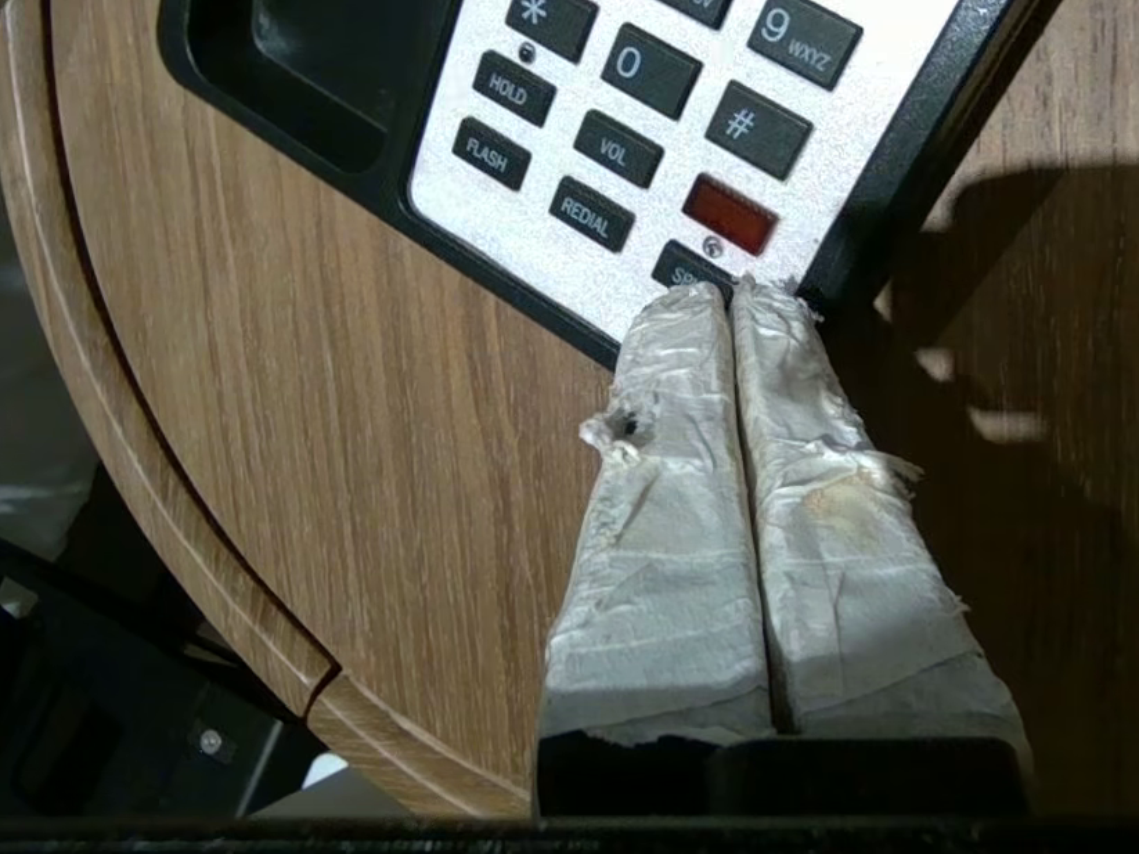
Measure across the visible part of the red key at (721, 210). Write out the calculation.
Physical span ≈ 1.5 cm
Edges: (689, 192), (769, 238)
Apparent span = √((769 − 689)² + (238 − 192)²) = 92 px
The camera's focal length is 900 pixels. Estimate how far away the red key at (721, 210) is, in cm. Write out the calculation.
Distance from the camera = focal length × physical span / apparent span = 900 × 1.5 / 92 = 14.7 cm
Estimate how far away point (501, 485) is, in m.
0.21
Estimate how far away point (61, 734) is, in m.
0.48
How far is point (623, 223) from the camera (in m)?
0.15
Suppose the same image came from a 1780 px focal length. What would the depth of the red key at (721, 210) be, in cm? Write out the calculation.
Distance from the camera = focal length × physical span / apparent span = 1780 × 1.5 / 92 = 29.0 cm
